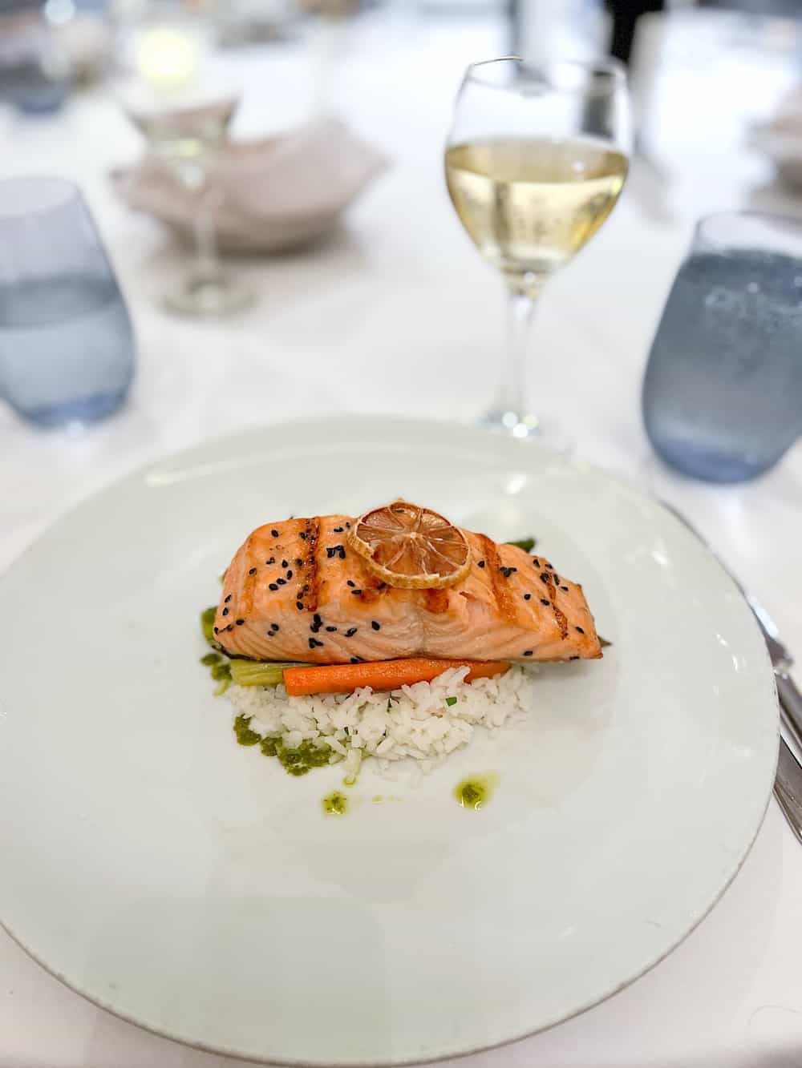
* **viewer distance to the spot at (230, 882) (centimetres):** 35.6
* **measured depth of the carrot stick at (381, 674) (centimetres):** 42.8
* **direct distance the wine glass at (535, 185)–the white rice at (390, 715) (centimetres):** 24.9
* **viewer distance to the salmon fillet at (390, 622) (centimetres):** 41.8
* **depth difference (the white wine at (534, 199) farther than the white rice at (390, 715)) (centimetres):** 9.1
